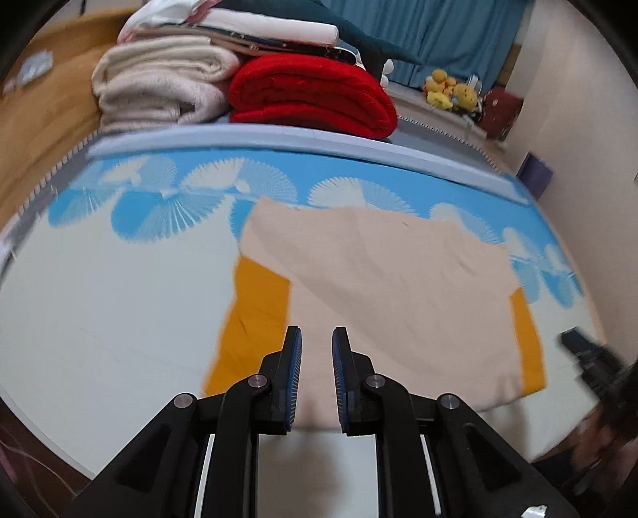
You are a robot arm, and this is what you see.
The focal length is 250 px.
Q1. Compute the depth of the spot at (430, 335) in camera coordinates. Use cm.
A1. 30.9 cm

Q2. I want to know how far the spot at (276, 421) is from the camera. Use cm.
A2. 6.5 cm

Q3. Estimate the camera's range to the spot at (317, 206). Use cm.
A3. 47.1 cm

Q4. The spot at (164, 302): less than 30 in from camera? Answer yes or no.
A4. yes

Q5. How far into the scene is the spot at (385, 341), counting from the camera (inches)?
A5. 11.9 in

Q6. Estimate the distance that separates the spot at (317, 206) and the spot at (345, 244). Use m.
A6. 0.126 m

